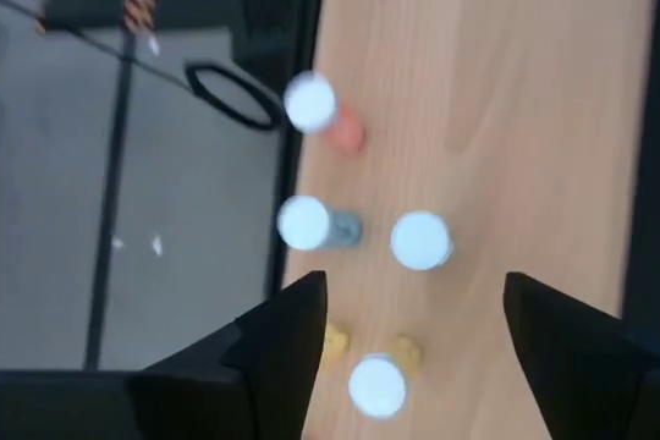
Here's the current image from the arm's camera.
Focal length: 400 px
TCP to the white cap at (375, 384), side/vertical/depth components (centimetres)? Tell me briefly.
Roughly 1.3 centimetres left, 7.5 centimetres down and 4.8 centimetres forward.
